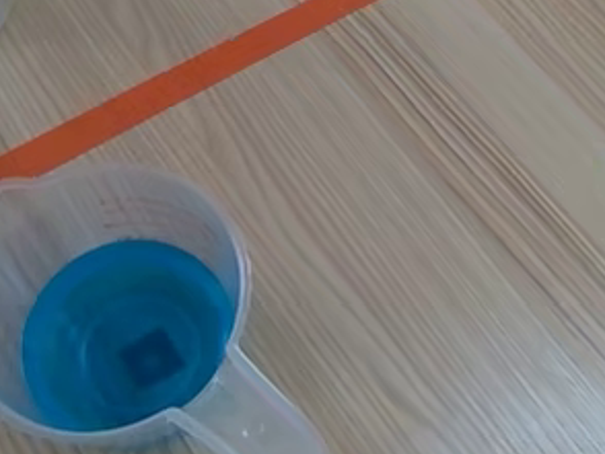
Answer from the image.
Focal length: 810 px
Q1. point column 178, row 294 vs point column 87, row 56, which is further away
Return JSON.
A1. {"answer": "point column 87, row 56"}

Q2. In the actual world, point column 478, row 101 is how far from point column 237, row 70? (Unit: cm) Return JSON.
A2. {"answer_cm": 12.5}

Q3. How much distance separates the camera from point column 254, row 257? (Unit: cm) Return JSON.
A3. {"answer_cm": 37.3}

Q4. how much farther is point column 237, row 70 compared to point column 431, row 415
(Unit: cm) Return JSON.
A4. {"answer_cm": 6.4}

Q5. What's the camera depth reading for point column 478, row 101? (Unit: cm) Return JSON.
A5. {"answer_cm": 40.8}

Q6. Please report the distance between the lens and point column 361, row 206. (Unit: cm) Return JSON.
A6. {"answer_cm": 38.4}

